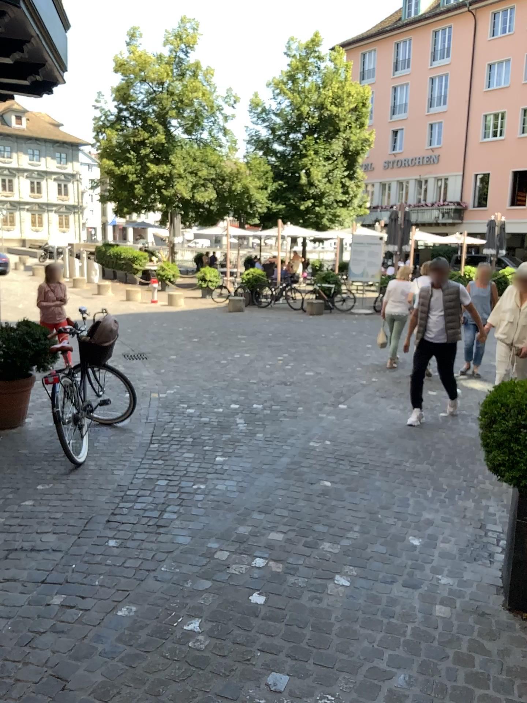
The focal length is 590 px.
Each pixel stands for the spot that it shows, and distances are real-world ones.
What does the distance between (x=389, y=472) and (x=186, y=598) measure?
7.42 ft

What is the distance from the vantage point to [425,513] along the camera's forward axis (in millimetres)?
3900

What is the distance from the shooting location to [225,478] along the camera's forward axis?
445cm

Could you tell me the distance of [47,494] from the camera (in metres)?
4.05

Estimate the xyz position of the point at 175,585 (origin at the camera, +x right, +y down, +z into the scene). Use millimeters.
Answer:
(-448, 1186, 2975)

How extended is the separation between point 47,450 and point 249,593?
2.69m

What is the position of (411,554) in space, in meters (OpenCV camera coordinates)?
(0.83, 1.16, 3.34)

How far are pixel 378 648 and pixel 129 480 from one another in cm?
237

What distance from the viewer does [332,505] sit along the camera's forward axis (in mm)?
3998

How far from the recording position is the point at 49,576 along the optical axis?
3.01 meters

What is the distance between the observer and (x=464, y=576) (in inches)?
122

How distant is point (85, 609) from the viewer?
8.99 ft

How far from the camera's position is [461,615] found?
2.76 metres

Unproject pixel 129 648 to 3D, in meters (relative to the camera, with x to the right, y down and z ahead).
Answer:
(-0.57, 1.26, 2.48)

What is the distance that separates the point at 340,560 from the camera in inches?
128
